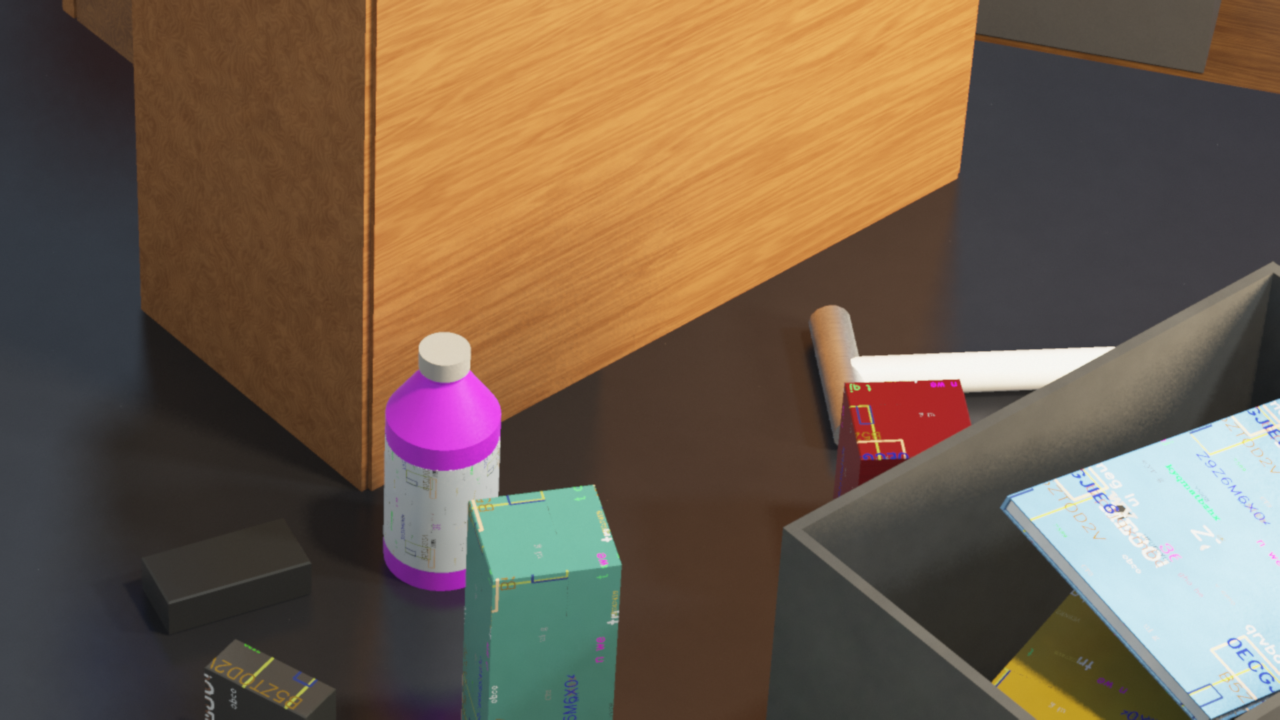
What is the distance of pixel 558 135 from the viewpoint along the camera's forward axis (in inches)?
109.49

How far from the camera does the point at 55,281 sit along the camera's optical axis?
9.774ft

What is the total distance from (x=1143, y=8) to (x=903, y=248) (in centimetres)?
130.0

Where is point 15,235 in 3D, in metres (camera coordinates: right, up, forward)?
(-0.405, 0.081, 3.013)

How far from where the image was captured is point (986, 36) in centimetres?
435.1

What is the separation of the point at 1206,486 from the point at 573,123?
1.521 ft

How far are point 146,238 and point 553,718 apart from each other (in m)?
0.500

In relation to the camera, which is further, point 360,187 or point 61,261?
point 61,261

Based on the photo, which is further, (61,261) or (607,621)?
(61,261)

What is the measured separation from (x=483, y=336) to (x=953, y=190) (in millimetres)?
412

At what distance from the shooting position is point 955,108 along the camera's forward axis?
10.039 ft

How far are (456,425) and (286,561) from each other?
13.9 centimetres

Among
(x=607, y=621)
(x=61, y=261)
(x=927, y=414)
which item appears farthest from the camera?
(x=61, y=261)

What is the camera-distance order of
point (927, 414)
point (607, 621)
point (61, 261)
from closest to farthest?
point (607, 621)
point (927, 414)
point (61, 261)

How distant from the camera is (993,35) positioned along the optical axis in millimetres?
4345

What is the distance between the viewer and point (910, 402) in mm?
2736

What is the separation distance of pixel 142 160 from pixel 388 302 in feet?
0.728

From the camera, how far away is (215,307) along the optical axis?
9.465 ft

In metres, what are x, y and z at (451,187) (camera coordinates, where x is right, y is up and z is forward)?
(-0.111, 0.102, 2.737)

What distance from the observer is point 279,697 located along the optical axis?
2.593 metres

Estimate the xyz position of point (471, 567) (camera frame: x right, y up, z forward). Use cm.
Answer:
(-9.3, -11.5, 257.7)

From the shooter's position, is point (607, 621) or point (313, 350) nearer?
point (607, 621)

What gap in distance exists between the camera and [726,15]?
283.4 centimetres
